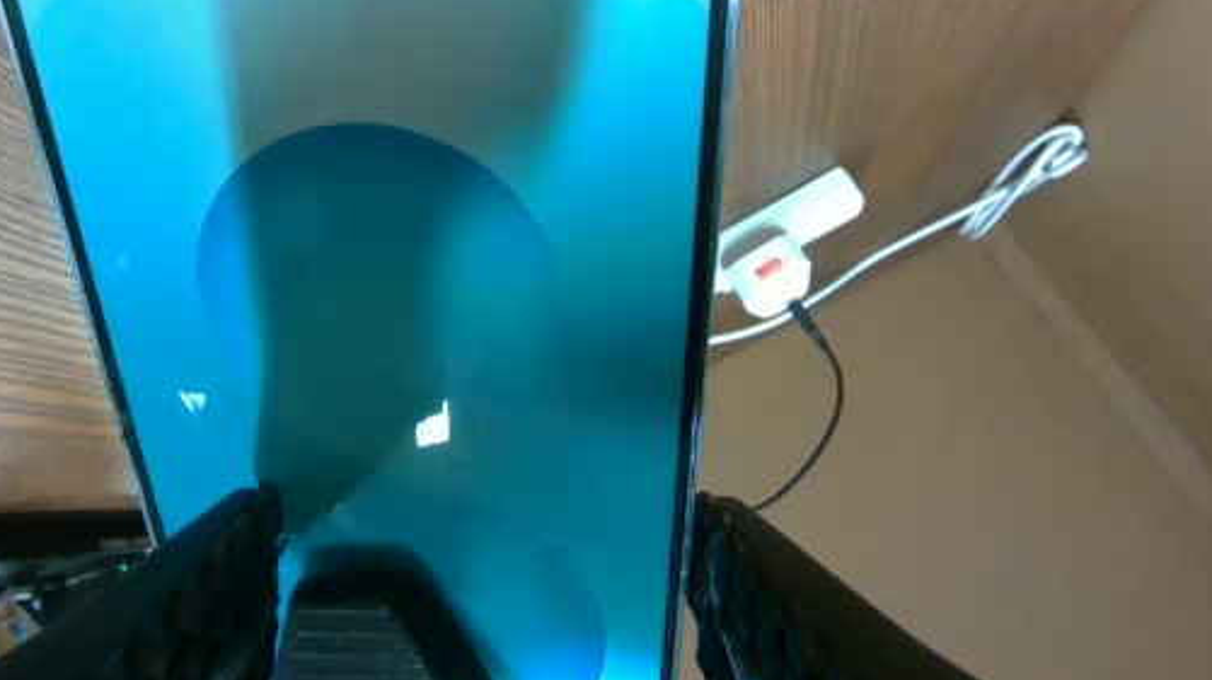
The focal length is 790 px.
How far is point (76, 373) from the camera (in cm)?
34.1
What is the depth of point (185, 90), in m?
0.077
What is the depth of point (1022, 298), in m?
0.820
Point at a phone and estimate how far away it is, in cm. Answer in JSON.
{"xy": [371, 32], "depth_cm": 7.4}
